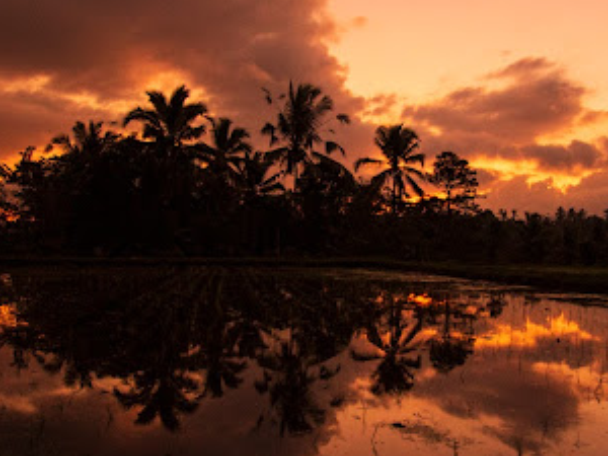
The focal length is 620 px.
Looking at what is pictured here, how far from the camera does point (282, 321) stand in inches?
492

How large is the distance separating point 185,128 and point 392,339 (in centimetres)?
2848

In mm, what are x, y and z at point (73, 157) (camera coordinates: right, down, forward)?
(-13665, -4330, 40308)

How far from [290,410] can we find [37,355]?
4.45 meters

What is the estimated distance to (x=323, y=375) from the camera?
785 cm

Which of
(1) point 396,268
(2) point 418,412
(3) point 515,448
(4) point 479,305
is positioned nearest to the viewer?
(3) point 515,448

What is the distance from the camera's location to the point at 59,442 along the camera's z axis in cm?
538

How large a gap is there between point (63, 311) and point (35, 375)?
614 centimetres

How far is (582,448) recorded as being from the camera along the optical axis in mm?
4928

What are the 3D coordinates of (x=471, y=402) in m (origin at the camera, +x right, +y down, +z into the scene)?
(1.82, 1.89, 6.48)

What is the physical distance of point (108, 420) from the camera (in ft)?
19.7

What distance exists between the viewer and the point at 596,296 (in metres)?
18.8

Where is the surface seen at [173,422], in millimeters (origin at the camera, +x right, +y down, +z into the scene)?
(-1136, 1761, 5853)

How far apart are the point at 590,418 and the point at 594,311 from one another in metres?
10.0

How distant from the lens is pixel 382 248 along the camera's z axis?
45.5m

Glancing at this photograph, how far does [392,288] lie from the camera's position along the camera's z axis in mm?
21481

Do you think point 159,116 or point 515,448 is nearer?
point 515,448

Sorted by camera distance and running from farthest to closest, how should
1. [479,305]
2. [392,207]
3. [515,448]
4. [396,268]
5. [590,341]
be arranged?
1. [392,207]
2. [396,268]
3. [479,305]
4. [590,341]
5. [515,448]

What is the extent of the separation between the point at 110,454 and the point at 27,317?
880cm

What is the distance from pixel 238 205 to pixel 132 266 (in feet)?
33.3

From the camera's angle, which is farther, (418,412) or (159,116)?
(159,116)

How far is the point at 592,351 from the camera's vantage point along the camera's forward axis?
30.2 ft

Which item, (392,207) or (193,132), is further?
(392,207)
